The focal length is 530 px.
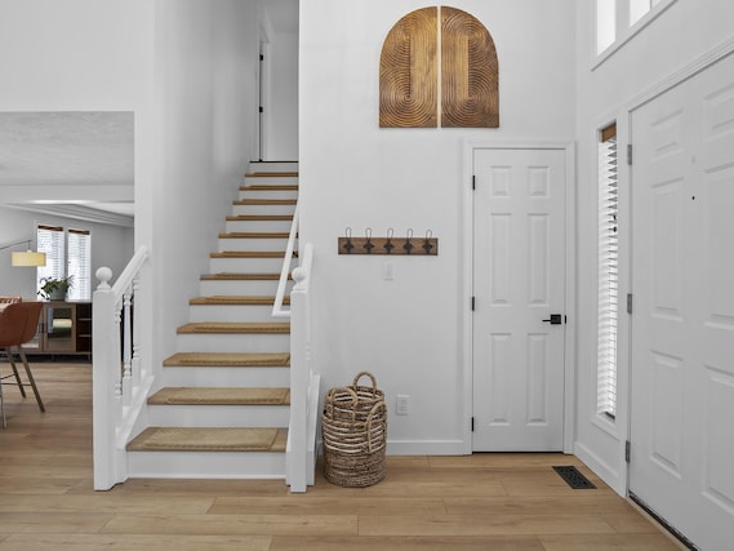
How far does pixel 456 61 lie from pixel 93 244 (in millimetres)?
8634

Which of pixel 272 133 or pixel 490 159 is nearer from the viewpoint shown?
pixel 490 159

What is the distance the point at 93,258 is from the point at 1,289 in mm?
2321

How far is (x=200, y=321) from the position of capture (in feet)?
12.6

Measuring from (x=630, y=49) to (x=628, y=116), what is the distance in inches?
13.4

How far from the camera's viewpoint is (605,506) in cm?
266

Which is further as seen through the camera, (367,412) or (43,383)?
(43,383)

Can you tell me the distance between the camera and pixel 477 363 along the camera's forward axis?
11.0 feet

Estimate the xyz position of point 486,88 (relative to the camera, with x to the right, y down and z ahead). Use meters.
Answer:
(0.76, -1.19, 3.38)

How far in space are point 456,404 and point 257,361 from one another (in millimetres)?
1282

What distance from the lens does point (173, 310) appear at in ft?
11.5

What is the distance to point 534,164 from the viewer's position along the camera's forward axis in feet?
11.0

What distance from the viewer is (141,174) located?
3.21 meters

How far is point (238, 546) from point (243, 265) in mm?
2436

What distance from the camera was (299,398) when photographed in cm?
283

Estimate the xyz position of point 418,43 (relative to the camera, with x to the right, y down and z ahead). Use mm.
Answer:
(328, -1479, 3384)

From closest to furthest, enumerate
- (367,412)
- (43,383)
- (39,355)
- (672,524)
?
1. (672,524)
2. (367,412)
3. (43,383)
4. (39,355)

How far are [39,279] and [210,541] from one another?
25.1ft

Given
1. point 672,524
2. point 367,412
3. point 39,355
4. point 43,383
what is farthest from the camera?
point 39,355

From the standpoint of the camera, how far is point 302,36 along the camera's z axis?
11.1 feet

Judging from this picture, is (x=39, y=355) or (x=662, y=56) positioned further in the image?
(x=39, y=355)

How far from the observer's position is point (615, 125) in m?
2.92

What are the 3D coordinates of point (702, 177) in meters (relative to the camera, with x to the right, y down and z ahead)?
(1.38, -0.40, 2.20)
